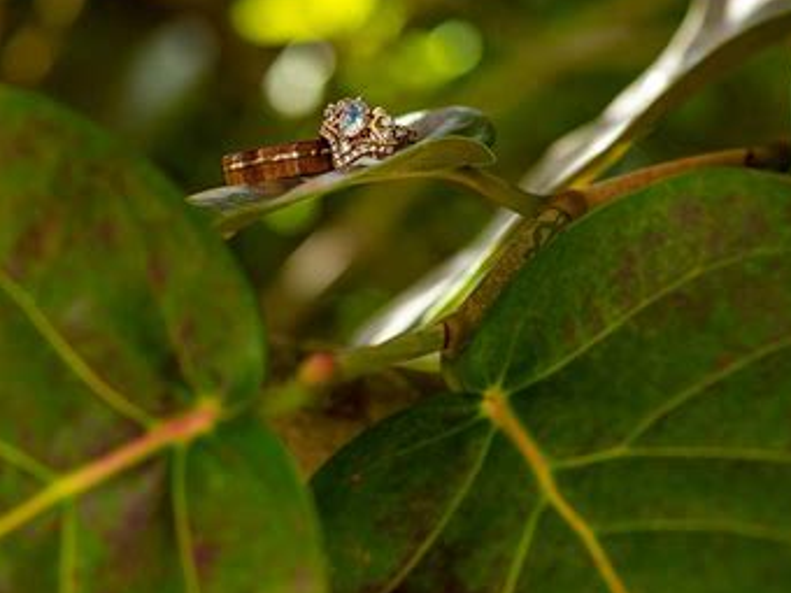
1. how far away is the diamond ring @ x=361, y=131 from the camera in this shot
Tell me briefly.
The diamond ring @ x=361, y=131 is at a depth of 17.2 inches.
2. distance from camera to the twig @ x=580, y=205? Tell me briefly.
Measured from the camera, the twig @ x=580, y=205 is 16.3 inches away.
